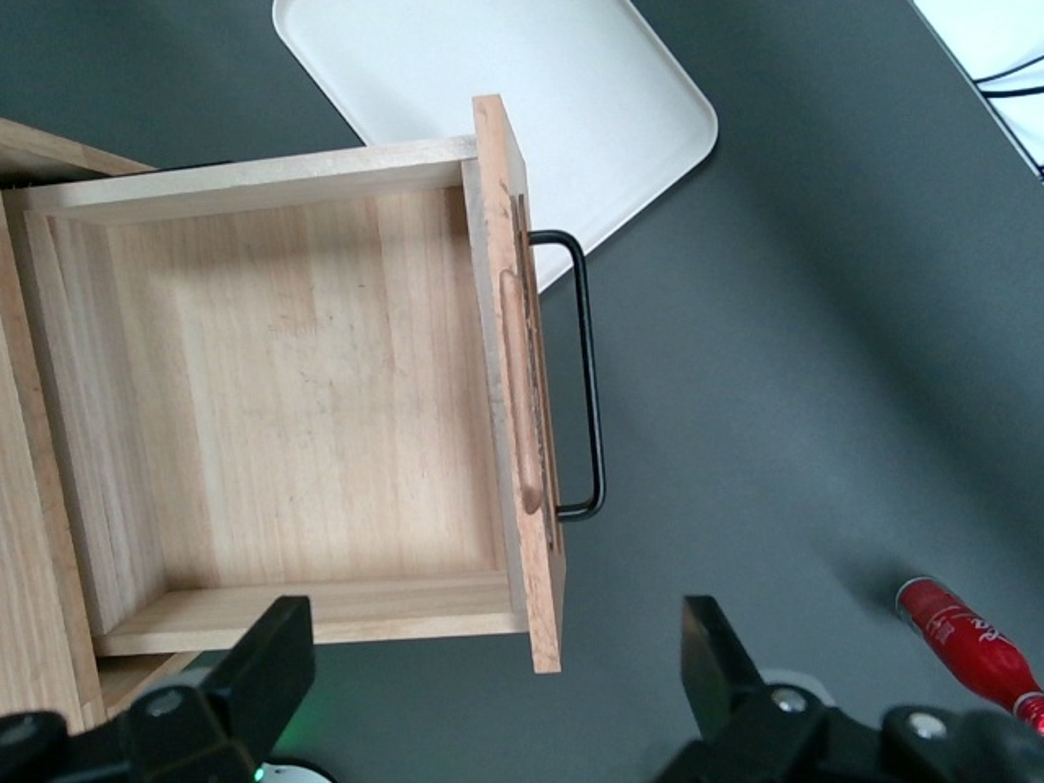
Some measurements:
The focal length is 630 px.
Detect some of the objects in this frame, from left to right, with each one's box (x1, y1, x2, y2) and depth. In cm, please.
1. wooden drawer cabinet: [0, 119, 192, 731]; 33.9 cm
2. wooden drawer cabinet: [3, 96, 564, 706]; 43.1 cm
3. white tray: [272, 0, 718, 251]; 58.0 cm
4. red bottle: [896, 576, 1044, 734]; 48.5 cm

